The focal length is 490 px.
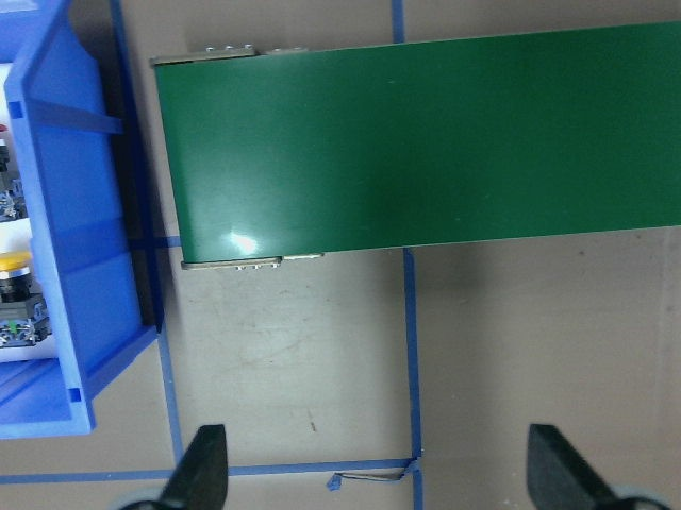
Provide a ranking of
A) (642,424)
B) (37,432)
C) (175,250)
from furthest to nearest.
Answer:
(642,424) > (175,250) > (37,432)

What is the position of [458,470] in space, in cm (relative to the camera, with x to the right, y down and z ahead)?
(11.5, 21.5, 49.7)

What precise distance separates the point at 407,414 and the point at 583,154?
0.936 feet

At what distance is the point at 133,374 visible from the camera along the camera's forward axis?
0.479 metres

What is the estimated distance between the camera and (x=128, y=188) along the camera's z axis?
0.446 m

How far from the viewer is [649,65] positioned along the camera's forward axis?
14.26 inches

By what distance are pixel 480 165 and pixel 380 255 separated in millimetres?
127

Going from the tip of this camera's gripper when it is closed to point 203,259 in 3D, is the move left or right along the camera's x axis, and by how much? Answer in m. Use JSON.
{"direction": "left", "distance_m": 0.122}

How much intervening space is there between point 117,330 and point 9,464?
0.740ft

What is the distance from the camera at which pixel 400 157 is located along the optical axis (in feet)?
1.235

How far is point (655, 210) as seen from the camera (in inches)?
14.90

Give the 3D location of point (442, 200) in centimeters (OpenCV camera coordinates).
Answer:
(7.6, -4.4, 38.2)

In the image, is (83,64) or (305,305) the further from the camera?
(305,305)

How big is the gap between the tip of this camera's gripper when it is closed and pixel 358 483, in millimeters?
381

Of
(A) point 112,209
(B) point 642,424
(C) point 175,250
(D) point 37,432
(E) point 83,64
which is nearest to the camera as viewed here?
(D) point 37,432

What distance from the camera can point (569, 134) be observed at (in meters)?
0.372

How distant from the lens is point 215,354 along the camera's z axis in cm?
47.5

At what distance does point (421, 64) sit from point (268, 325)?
266 millimetres

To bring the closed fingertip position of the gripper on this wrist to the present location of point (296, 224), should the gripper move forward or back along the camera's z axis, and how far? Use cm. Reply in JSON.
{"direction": "forward", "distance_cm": 22.4}

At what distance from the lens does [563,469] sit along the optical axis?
121 mm

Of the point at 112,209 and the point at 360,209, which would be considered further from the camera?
the point at 112,209

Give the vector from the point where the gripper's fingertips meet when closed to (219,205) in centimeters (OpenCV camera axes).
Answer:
(-10.8, -9.7, 22.2)

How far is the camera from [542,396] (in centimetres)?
48.2

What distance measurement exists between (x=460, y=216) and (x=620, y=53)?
16.5 cm

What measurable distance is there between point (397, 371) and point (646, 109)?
0.991 feet

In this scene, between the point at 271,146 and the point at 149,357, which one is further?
the point at 149,357

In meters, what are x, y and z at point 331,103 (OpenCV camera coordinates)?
(-0.009, -0.115, 0.369)
